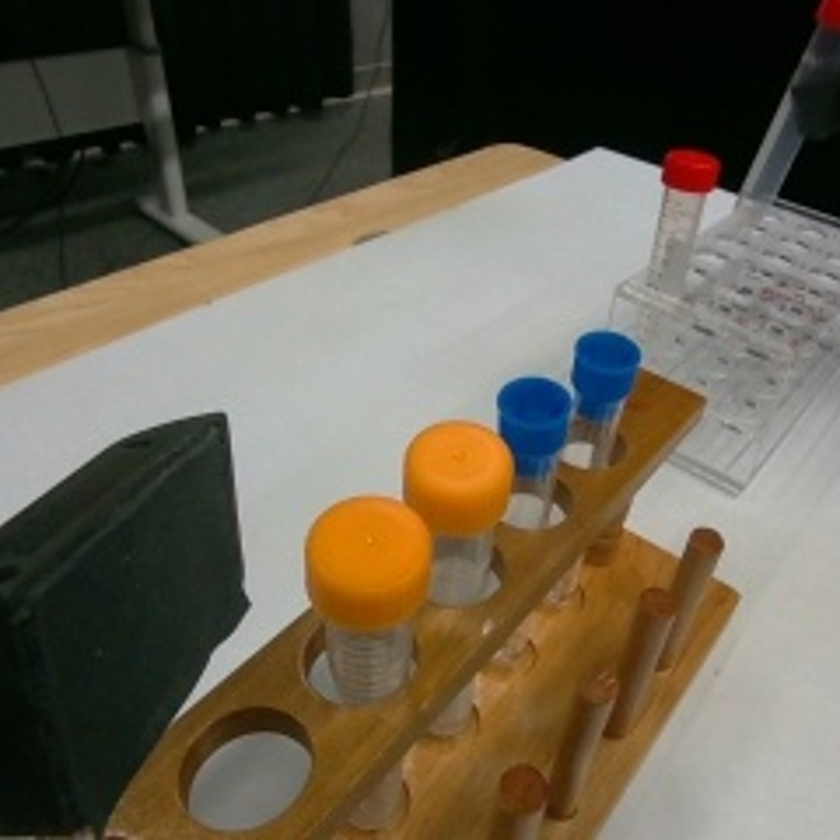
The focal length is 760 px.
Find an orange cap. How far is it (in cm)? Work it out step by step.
Position in the image: (372, 533)
Edge pixels: (369, 498), (369, 628)
Size in the image = 628 - 498 = 130 px
Real size: about 2.1 cm
Distance from the camera = focal length * real size / size in the image = 760 * 2.1 / 130 = 12.3 cm
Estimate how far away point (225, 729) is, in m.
0.142
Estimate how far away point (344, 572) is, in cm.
12.1
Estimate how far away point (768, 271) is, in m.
0.354
